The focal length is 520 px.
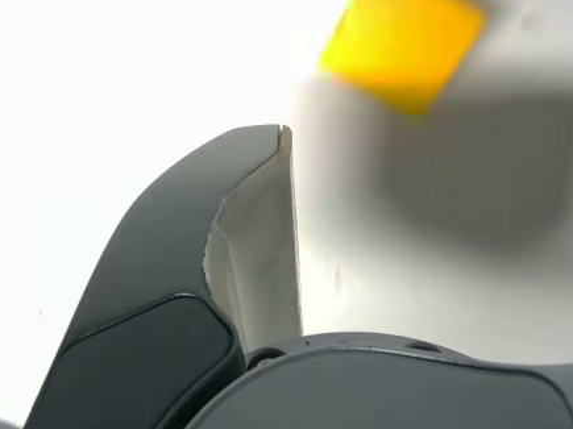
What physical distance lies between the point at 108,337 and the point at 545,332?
0.813 ft

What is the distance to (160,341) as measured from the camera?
2.74 inches

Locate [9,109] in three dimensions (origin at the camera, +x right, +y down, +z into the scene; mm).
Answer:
(-136, -51, 248)

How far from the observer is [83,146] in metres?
0.252

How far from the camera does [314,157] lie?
0.764 ft

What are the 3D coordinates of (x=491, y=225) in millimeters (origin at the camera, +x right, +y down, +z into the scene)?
(94, 5, 234)

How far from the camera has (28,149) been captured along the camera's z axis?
10.18 inches

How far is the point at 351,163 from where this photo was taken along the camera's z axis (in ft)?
0.758

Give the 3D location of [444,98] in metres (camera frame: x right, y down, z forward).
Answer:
(0.065, -0.048, 0.207)

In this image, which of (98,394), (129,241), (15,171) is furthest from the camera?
(15,171)

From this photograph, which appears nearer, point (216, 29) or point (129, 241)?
point (129, 241)

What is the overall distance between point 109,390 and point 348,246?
19.8 centimetres

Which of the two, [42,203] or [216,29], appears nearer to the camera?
[216,29]

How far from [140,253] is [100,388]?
0.93 inches

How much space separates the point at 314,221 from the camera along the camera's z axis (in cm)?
25.2

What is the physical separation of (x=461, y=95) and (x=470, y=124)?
0.013 m

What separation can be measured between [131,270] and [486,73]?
17.0 cm

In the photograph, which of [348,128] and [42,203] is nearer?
[348,128]

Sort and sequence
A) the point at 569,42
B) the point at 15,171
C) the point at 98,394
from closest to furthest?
the point at 98,394 → the point at 569,42 → the point at 15,171

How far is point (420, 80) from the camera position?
16.7 centimetres

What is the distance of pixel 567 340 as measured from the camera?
26.0cm

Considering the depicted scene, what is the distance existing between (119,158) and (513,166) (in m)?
0.182

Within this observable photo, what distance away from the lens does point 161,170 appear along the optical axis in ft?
0.823
